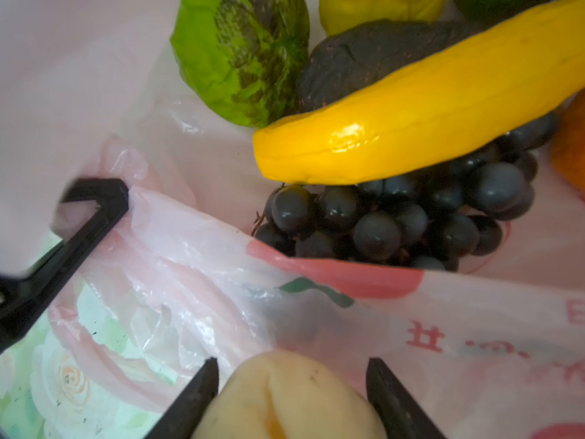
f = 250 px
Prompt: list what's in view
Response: plastic bag, dark grapes, long yellow fruit, mottled green item, other produce, black clip-like part, gripper fingers

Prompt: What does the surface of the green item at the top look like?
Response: It's bright green with dark, blotchy mottling on one side.

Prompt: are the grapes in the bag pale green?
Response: no, they're dark, nearly black

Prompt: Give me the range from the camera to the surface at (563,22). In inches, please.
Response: around 3.0 in

